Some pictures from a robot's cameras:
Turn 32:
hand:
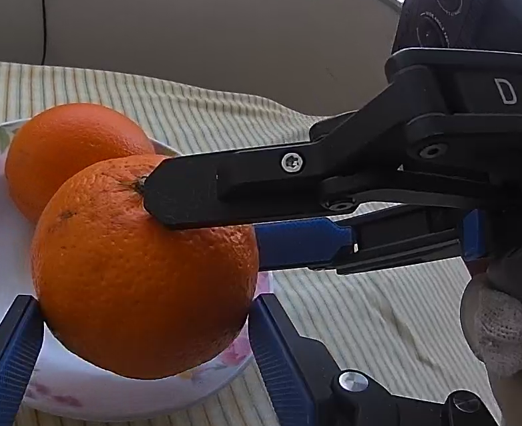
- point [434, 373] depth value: 28 cm
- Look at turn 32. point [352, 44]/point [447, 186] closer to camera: point [447, 186]
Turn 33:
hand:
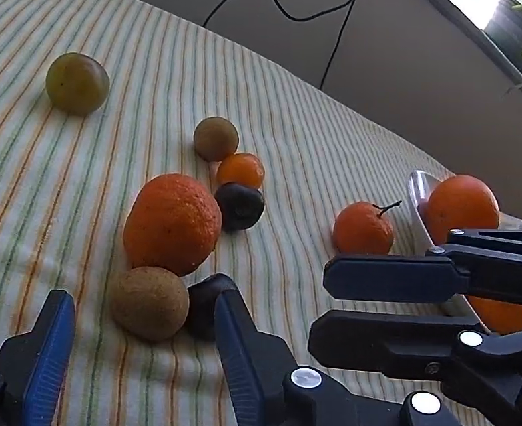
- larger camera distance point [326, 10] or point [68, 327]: point [326, 10]
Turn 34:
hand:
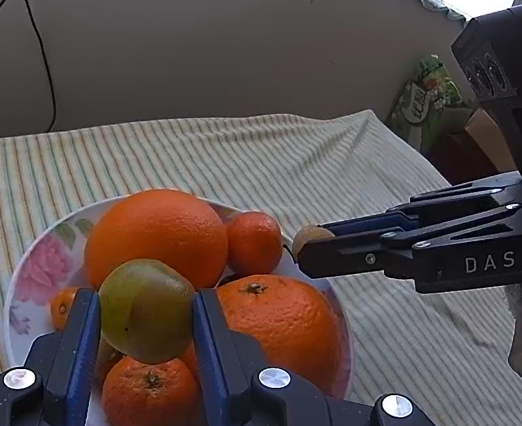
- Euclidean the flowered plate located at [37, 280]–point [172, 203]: 8 cm
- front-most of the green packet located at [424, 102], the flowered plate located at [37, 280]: the flowered plate
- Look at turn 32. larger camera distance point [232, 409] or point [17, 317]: point [232, 409]
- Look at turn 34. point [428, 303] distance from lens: 30 cm
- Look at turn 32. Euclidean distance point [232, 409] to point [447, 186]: 14 cm
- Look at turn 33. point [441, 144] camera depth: 72 cm
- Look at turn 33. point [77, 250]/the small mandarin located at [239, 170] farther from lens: the small mandarin located at [239, 170]
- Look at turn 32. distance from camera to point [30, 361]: 9 cm
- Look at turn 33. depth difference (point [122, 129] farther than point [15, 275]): 9 cm
